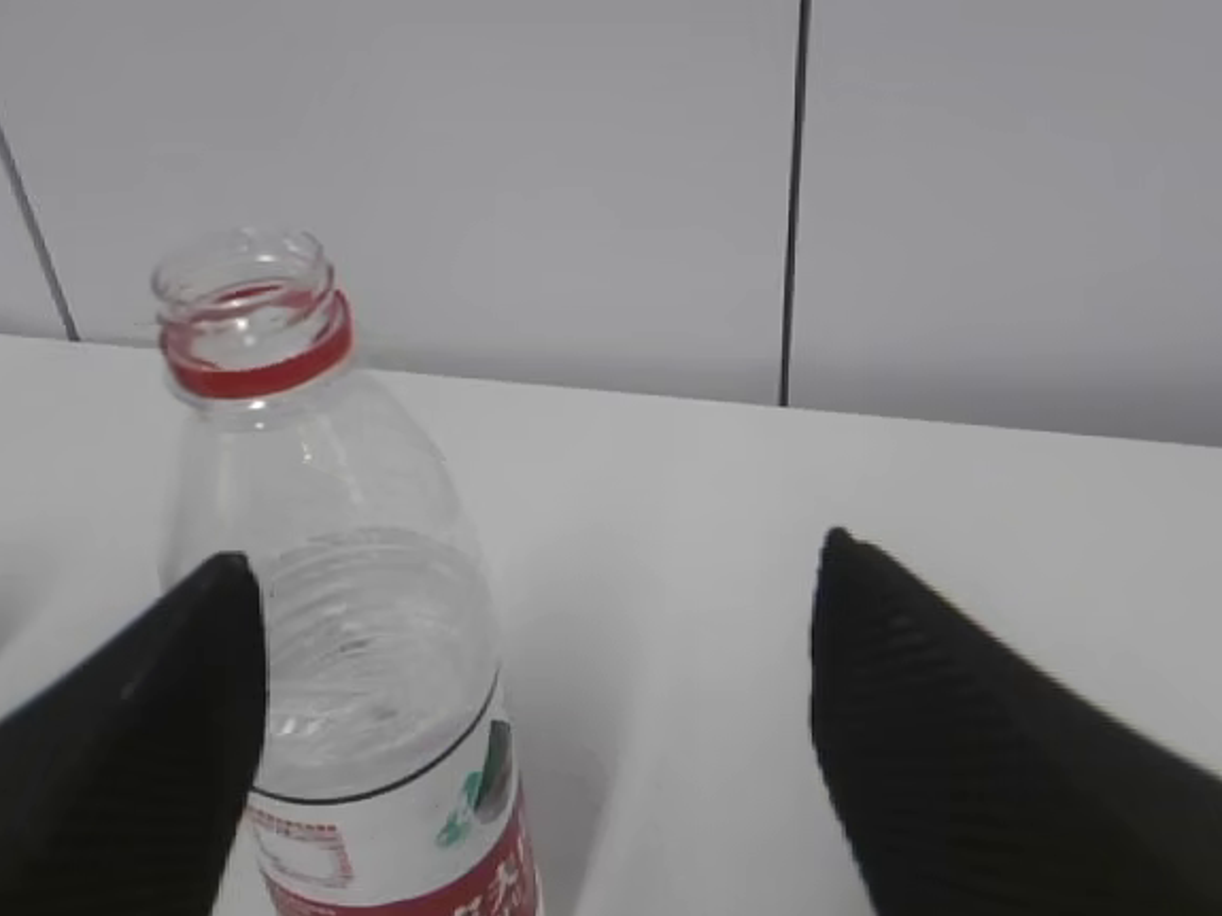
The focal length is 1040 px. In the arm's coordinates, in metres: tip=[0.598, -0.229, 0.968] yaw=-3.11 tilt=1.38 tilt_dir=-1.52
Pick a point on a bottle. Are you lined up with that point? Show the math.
Bottle: pixel (362, 662)
Going straight down, the gripper lands: below the image
Offset right in the image ≈ -0.035 m
Offset up in the image ≈ 0.043 m
Image right, in the arm's axes = (cos(yaw), sin(yaw)) = (cos(-3.11), sin(-3.11)) = (-1.000, -0.032)
Image up, in the arm's axes = (-sin(yaw), cos(yaw)) = (0.032, -1.000)
Move = offset right * image right + offset up * image up = -0.035 * (-1.000, -0.032) + 0.043 * (0.032, -1.000) = (0.036, -0.042) m
Goal = tip + move = (0.598, -0.229) + (0.036, -0.042) = (0.634, -0.271) m
Distance to move = sqrt(0.036^2 + (-0.042)^2) = 0.055 m
Lined up (within 0.02 m)? 0.055 >= 0.02, so no
